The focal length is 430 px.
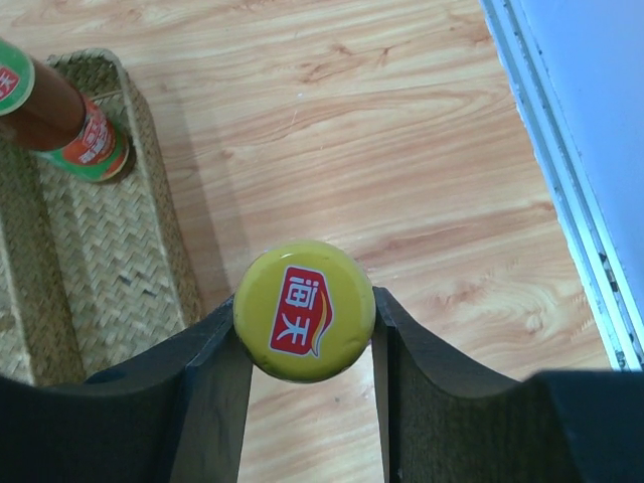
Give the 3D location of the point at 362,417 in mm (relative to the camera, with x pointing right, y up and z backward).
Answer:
(32, -137, -336)

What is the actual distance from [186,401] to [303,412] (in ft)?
0.914

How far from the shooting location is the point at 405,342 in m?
0.093

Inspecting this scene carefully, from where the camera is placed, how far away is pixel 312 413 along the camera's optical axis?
0.336 metres

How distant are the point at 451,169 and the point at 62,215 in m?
0.326

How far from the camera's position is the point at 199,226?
358 millimetres

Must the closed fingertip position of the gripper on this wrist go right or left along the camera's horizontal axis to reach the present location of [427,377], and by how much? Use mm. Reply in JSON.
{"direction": "right", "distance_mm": 20}

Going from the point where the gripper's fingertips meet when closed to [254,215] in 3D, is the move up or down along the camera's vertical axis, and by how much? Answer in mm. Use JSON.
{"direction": "up", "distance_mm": 40}

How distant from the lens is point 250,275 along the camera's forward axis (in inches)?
3.92

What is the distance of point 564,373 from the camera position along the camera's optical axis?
3.4cm

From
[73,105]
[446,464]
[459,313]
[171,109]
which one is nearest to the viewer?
[446,464]

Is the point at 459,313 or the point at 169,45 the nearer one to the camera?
the point at 459,313

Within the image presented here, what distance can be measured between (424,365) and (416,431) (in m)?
0.011

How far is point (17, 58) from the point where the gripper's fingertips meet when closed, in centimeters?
21.0

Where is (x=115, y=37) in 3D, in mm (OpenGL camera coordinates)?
(-183, 180, -383)

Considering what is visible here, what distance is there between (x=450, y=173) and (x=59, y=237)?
32.8 cm

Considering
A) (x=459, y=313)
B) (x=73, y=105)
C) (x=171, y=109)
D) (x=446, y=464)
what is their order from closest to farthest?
(x=446, y=464), (x=73, y=105), (x=459, y=313), (x=171, y=109)

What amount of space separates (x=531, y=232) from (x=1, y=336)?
43.6 cm

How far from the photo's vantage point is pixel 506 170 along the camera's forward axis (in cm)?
37.2

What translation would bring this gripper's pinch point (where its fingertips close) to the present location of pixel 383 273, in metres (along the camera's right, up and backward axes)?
(0.053, -0.007, -0.206)

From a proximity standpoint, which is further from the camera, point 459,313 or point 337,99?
point 337,99

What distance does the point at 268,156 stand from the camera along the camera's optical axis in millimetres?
369

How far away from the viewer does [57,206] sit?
35.7 cm

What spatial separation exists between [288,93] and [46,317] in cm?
25.7

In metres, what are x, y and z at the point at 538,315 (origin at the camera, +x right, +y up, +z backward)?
(0.180, -0.061, -0.352)

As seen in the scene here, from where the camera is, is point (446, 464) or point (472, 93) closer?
point (446, 464)

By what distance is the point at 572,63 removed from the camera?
39.2 centimetres
